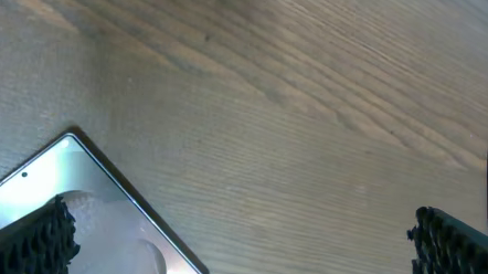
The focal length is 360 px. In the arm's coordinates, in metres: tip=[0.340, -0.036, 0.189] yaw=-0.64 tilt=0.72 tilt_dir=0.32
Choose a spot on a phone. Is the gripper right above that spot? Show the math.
Phone: at (135, 263)
Going straight down, the gripper lands at: (133, 169)
Gap right in the picture: about 0.002 m
Gap up in the picture: about -0.067 m
Picture right, in the arm's axes = (cos(yaw), sin(yaw)) = (cos(-0.64), sin(-0.64)) = (0.802, -0.597)
Picture up, in the arm's axes = (-sin(yaw), cos(yaw)) = (0.597, 0.802)
Move = gap right * picture right + gap up * picture up = 0.002 * (0.802, -0.597) + (-0.067) * (0.597, 0.802) = (-0.038, -0.055) m
Goal = tip + move = (0.340, -0.036) + (-0.038, -0.055) = (0.302, -0.091) m
Length of the move = sqrt((-0.038)^2 + (-0.055)^2) = 0.067 m
Lined up (within 0.02 m)? 0.067 >= 0.02, so no
